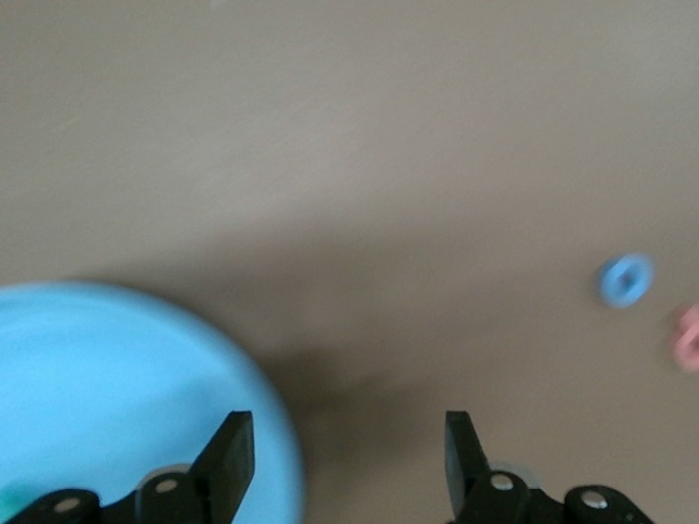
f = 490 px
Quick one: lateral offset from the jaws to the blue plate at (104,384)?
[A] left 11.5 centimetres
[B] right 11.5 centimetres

A

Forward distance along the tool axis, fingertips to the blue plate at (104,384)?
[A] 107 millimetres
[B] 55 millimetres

B

